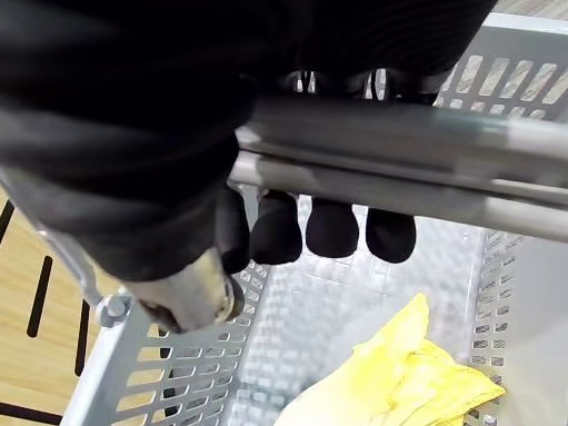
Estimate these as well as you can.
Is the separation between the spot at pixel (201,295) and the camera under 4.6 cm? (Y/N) N
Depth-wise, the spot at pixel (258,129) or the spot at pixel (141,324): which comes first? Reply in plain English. Closer: the spot at pixel (258,129)
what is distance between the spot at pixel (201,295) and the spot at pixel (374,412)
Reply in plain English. Somewhere around 25.5 cm.
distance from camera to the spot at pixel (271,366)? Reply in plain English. The camera is 33.8 cm from the spot at pixel (271,366).
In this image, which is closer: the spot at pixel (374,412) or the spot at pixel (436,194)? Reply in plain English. The closer one is the spot at pixel (436,194).
